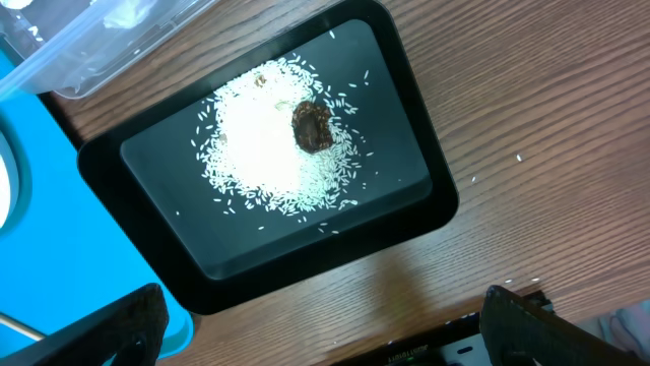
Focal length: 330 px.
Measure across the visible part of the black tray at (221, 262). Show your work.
Actual size ≈ 28.0 cm
Edges: (116, 219), (422, 102)
Size in pixels = √((422 - 116)² + (219 - 102)²) = 328 px
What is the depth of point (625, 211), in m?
0.305
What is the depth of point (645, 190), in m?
0.297
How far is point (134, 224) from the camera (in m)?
0.299
